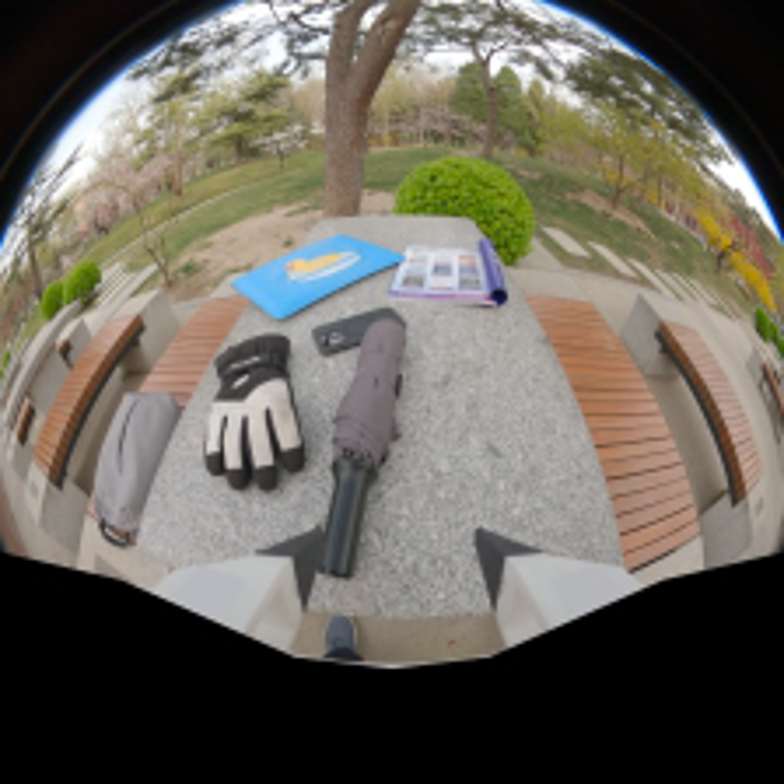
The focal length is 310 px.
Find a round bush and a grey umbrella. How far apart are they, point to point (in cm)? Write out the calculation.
Round bush: pixel (474, 190), depth ≈ 154.9 cm
Grey umbrella: pixel (365, 425), depth ≈ 30.6 cm
Offset in the image plane ≈ 141.0 cm
Depth offset = 154.9 - 30.6 = 124.3 cm
Total distance = √(offset in the image plane² + depth offset²) = √(141.0² + 124.3²) = 188.0 cm
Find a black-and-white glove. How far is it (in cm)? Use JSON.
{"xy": [253, 425], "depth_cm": 32.1}
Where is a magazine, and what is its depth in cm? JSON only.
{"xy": [425, 271], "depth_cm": 63.4}
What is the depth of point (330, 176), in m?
2.299
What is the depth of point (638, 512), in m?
0.566
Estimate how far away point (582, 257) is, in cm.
265.2
